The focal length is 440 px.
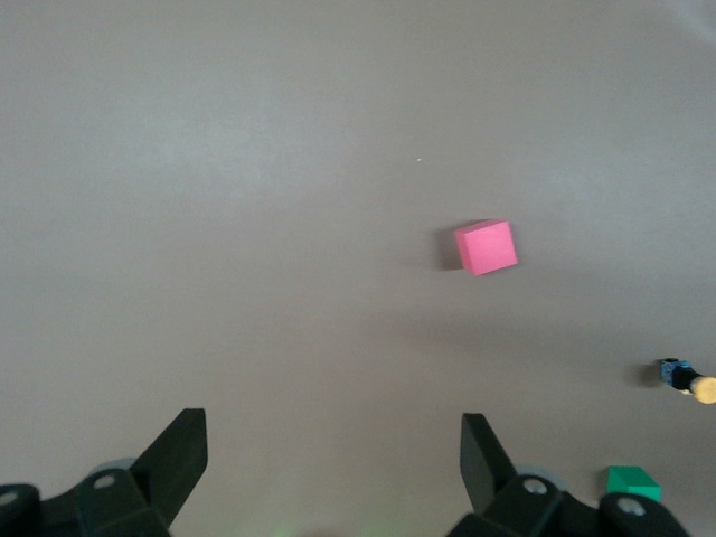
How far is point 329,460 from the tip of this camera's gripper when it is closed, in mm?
578

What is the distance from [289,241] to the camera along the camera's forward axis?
62.9 cm

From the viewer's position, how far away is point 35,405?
673mm

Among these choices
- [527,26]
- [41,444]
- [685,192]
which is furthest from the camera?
[41,444]

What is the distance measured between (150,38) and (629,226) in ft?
2.37

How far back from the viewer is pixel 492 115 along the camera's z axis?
600mm

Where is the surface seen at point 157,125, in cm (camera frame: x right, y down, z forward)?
(-28.5, -20.6, 60.0)

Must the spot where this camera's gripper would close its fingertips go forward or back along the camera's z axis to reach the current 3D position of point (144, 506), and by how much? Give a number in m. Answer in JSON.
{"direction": "back", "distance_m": 0.072}

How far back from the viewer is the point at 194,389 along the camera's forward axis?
66.9 cm

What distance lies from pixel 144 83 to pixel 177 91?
45 millimetres

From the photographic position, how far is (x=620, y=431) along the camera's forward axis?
2.241 feet

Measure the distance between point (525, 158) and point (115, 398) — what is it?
2.344 ft

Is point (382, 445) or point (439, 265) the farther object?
point (382, 445)

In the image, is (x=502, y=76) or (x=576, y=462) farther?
(x=576, y=462)

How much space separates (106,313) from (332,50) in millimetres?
503

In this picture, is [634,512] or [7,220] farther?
[7,220]

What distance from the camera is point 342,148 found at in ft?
1.99

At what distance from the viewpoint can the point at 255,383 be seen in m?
0.67

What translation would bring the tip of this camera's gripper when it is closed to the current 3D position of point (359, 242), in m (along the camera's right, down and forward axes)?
(0.008, -0.107, 0.465)

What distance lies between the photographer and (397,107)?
598 mm

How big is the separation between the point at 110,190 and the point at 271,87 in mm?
273

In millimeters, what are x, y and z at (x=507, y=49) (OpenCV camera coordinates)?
(198, -304, 585)

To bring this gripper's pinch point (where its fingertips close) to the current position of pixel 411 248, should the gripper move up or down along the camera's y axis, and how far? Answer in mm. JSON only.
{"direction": "up", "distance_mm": 98}

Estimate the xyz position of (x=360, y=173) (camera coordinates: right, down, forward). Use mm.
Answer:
(-1, -140, 613)

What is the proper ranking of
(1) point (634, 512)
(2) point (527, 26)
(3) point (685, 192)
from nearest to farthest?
1. (1) point (634, 512)
2. (2) point (527, 26)
3. (3) point (685, 192)

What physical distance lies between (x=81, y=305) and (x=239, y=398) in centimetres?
27.5

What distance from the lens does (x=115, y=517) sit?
89mm
